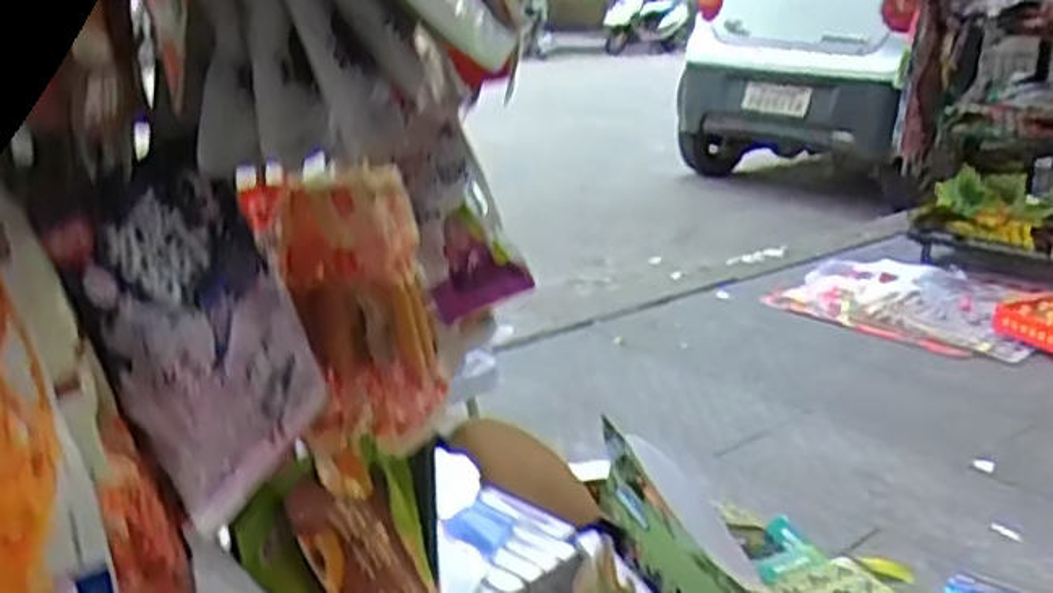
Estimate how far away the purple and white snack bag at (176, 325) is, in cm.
42.8
